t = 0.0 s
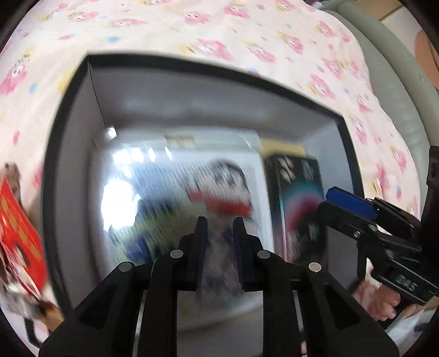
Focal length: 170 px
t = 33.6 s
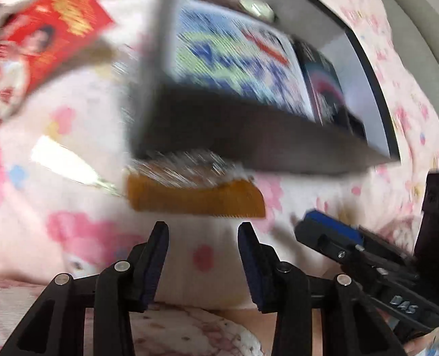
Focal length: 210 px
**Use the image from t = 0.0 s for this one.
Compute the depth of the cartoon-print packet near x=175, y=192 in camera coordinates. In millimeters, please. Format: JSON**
{"value_mm": 141}

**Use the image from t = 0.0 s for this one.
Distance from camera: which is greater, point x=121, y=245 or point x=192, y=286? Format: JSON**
{"value": "point x=121, y=245"}

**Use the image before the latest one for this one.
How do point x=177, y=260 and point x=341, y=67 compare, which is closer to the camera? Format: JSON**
{"value": "point x=177, y=260"}

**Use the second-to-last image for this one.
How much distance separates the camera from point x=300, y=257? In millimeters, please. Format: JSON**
{"value_mm": 178}

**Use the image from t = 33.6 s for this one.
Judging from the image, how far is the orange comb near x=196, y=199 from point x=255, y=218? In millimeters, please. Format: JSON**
{"value_mm": 58}

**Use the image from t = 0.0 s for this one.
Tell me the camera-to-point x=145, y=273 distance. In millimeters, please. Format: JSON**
{"value_mm": 63}

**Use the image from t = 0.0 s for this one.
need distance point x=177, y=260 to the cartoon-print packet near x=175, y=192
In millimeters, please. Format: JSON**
{"value_mm": 80}

